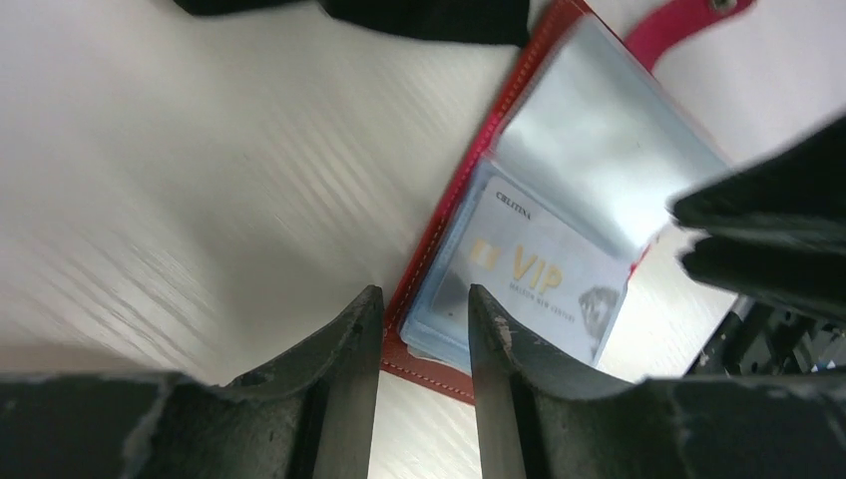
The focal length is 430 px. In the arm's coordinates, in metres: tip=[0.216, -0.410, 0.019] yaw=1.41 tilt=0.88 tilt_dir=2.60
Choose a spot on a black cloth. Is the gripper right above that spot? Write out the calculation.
Black cloth: pixel (486, 22)
Where the gripper would land: (424, 294)
Gap right in the picture ≈ 0.024 m
Gap up in the picture ≈ 0.095 m
Picture right, in the arm's axes = (cos(yaw), sin(yaw)) = (cos(1.41), sin(1.41)) = (0.160, 0.987)
Picture up, in the arm's axes = (-sin(yaw), cos(yaw)) = (-0.987, 0.160)
Move = gap right * picture right + gap up * picture up = 0.024 * (0.160, 0.987) + 0.095 * (-0.987, 0.160) = (-0.090, 0.039) m
New position = tip + move = (0.216, -0.410) + (-0.090, 0.039) = (0.126, -0.371) m
Distance to move = sqrt((-0.090)^2 + 0.039^2) = 0.098 m
Lined up (within 0.02 m)? 0.098 >= 0.02, so no
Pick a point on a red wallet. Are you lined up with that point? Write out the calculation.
Red wallet: pixel (445, 376)
Where the gripper would land: (424, 294)
Gap right in the picture ≈ 0.013 m
Gap up in the picture ≈ -0.035 m
Picture right, in the arm's axes = (cos(yaw), sin(yaw)) = (cos(1.41), sin(1.41)) = (0.160, 0.987)
Picture up, in the arm's axes = (-sin(yaw), cos(yaw)) = (-0.987, 0.160)
Move = gap right * picture right + gap up * picture up = 0.013 * (0.160, 0.987) + (-0.035) * (-0.987, 0.160) = (0.037, 0.007) m
New position = tip + move = (0.216, -0.410) + (0.037, 0.007) = (0.253, -0.403) m
Distance to move = sqrt(0.037^2 + 0.007^2) = 0.038 m
Lined up (within 0.02 m)? 0.038 >= 0.02, so no
